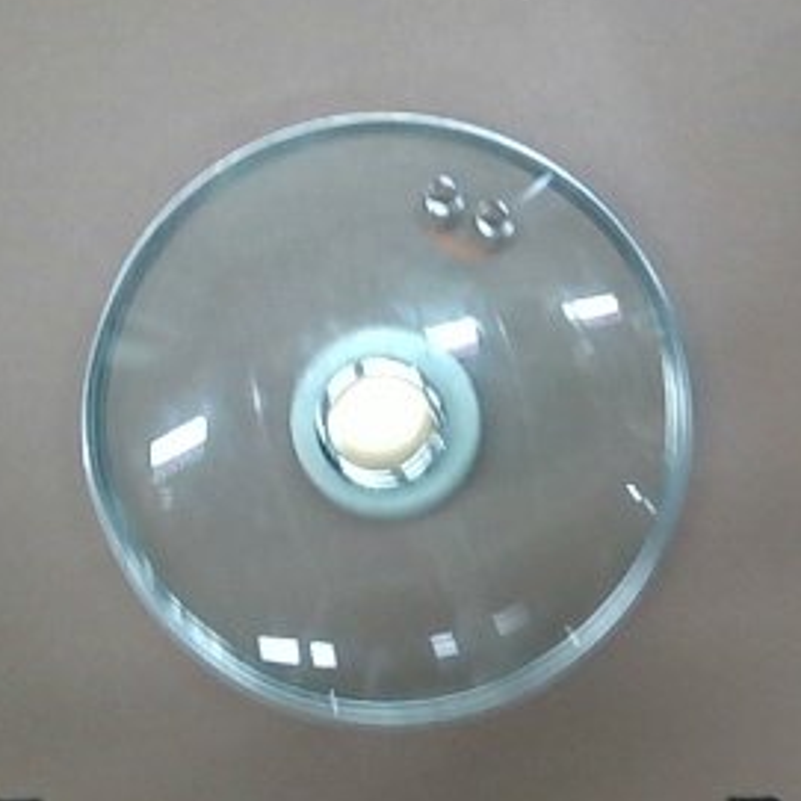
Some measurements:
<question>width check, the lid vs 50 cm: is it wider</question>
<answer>no</answer>
